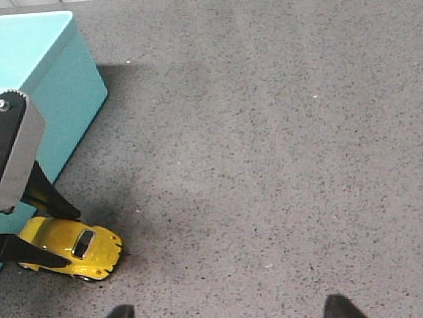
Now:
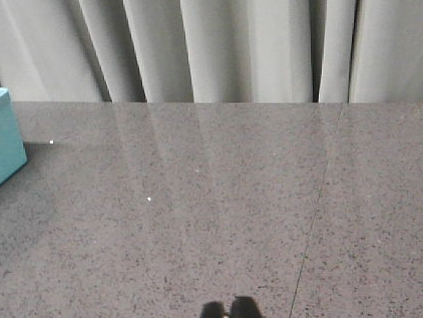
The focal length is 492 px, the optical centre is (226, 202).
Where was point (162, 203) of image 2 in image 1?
[282, 149]
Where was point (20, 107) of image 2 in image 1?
[79, 11]
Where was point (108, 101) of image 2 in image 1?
out of view
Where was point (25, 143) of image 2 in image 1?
[99, 67]
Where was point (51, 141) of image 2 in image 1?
[128, 61]
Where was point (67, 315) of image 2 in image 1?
[207, 316]
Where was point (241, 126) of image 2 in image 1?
[360, 19]
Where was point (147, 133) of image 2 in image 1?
[240, 40]
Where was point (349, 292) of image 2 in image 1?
out of view
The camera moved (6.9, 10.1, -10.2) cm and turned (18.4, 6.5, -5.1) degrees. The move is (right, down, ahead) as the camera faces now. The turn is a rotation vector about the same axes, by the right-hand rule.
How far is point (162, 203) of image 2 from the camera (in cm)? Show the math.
Same point in image 1: (282, 149)
Lens distortion: small
Without the rotation = (282, 149) rotated by (-18.4, -6.5, 5.1) degrees = (223, 311)
Shift in y = 311 - 203 = 108 px
Pixels from centre = 311 - 202 = 109 px
Depth = (focal length · move down - pixels from centre · move ahead) / shift = (492 · 10.1 - 109 · (-10.2)) / 108 = (4969.2 - (-1111.8)) / 108 = 6081 / 108 = 56.3 cm
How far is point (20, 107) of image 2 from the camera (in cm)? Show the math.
Same point in image 1: (79, 11)
Lens distortion: small
Without the rotation = (79, 11) rotated by (-18.4, -6.5, 5.1) degrees = (39, 160)
Shift in y = 160 - 107 = 53 px
Pixels from centre = 160 - 202 = -42 px
Depth = (focal length · move down - pixels from centre · move ahead) / shift = (492 · 10.1 - (-42) · (-10.2)) / 53 = (4969.2 - 428.4) / 53 = 4540.8 / 53 = 85.7 cm
